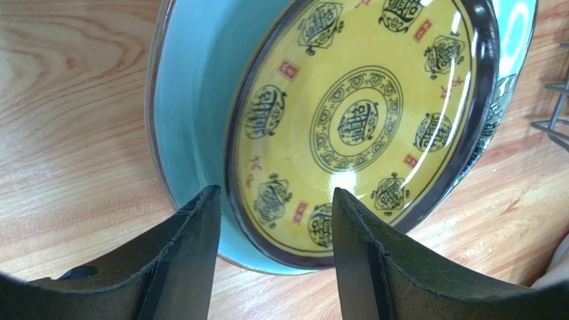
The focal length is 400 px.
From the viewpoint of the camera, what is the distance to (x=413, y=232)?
0.978 ft

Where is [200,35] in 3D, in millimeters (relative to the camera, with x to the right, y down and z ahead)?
(-27, -40, 127)

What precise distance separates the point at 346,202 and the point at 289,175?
63 millimetres

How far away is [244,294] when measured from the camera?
0.803 ft

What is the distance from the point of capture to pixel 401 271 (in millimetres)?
74

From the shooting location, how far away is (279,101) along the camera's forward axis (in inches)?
6.29

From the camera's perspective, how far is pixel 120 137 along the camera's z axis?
16.8cm

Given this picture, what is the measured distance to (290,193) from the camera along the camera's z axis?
0.187m

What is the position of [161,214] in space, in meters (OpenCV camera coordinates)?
(-0.059, 0.026, 0.194)

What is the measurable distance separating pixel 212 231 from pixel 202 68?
0.053m

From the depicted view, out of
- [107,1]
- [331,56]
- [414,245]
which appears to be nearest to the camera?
[414,245]

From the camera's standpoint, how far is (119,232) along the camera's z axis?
0.187 metres

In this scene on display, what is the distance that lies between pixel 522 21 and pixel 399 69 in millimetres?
74

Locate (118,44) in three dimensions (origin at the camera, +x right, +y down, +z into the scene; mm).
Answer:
(-64, -44, 152)

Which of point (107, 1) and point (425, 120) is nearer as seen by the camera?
point (107, 1)

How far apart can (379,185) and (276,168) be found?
0.072 metres

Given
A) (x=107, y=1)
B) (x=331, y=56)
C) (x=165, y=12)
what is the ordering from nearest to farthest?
1. (x=165, y=12)
2. (x=107, y=1)
3. (x=331, y=56)

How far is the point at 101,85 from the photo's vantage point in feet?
0.511

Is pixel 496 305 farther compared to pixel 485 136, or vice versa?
pixel 485 136

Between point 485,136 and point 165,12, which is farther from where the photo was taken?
point 485,136

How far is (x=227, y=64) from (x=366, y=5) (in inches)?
2.55

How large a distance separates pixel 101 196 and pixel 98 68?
0.057 m

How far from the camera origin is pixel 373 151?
20.5cm
